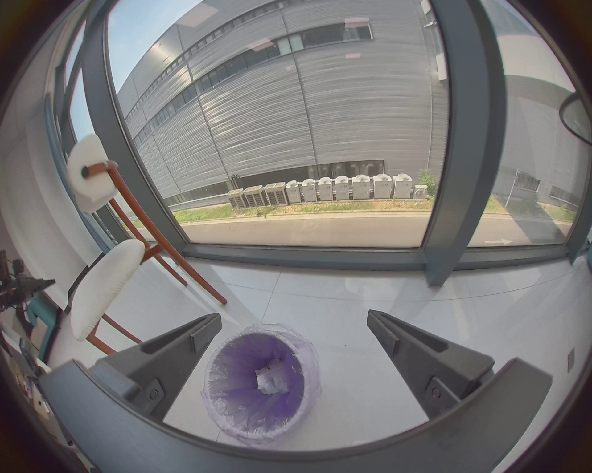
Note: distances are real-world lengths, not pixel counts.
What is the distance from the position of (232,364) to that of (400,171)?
694 mm

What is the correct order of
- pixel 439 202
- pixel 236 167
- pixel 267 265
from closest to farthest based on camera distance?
pixel 439 202
pixel 236 167
pixel 267 265

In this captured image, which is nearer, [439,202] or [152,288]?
[439,202]

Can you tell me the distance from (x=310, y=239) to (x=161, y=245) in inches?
22.25

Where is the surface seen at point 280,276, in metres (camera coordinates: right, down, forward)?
(-0.067, 0.177, 0.703)

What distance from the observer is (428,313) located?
1.373 ft

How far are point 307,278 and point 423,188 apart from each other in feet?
1.785

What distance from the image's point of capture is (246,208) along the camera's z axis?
687 mm

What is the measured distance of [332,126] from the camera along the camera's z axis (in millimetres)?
390

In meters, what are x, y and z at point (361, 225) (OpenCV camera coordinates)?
(0.251, -0.043, 0.578)

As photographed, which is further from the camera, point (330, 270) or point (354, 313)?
point (330, 270)

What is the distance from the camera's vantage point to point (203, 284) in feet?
1.775

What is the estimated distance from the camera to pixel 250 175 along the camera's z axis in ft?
1.882

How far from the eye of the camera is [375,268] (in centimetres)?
60.1

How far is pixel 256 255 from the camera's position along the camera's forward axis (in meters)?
0.773

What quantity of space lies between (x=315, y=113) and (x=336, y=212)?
33.7cm

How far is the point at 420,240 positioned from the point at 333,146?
0.478m

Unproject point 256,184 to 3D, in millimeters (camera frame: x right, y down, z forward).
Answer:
(-151, -202, 594)

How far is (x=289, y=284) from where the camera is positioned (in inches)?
26.07

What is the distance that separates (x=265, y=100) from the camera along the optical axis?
14.97 inches

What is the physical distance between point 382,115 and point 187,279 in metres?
1.143

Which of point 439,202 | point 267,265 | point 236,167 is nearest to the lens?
point 439,202
